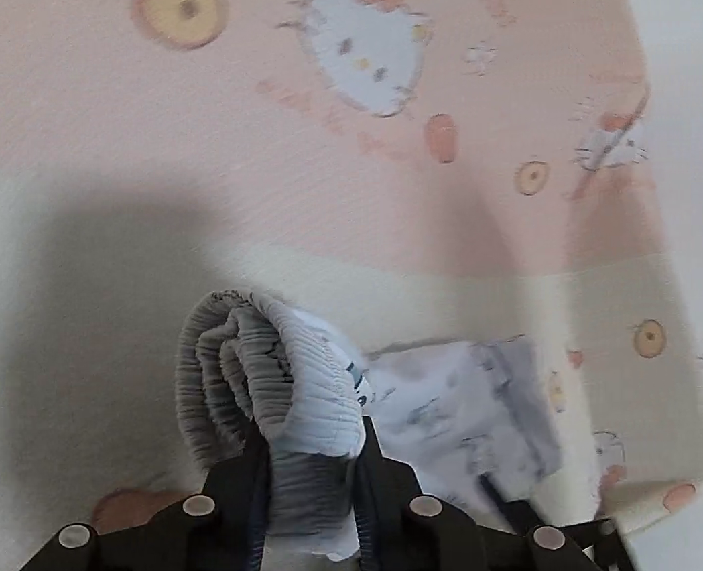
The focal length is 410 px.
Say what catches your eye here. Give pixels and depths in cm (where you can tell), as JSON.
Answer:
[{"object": "small pale-blue printed garment", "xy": [289, 397]}, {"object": "bedsheet", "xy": [47, 62], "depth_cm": 15.2}]

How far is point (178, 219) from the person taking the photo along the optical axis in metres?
0.185

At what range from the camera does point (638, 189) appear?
571 mm

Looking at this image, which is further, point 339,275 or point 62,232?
point 339,275

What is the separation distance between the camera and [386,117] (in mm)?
403

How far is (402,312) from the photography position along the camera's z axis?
28.7 cm

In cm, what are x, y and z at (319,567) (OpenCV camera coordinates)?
(-1.2, 13.0, 15.7)

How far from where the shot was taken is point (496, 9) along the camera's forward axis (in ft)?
1.315

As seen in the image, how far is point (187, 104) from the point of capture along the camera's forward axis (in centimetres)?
21.6

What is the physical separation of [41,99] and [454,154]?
1.550 ft

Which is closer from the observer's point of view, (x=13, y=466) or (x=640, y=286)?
(x=13, y=466)

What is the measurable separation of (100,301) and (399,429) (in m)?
0.175

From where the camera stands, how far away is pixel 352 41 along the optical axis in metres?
0.337

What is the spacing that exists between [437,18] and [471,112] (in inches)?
6.02

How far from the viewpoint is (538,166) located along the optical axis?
0.612 metres

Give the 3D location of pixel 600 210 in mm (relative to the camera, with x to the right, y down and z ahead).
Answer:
(444, -140, 624)

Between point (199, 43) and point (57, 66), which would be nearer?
point (57, 66)

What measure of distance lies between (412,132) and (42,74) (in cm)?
37.8
